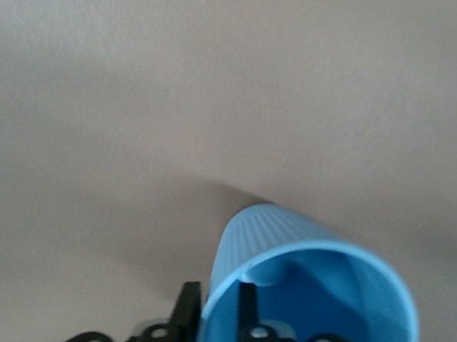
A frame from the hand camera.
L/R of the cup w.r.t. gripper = Right.
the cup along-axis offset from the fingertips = 5.3 centimetres.
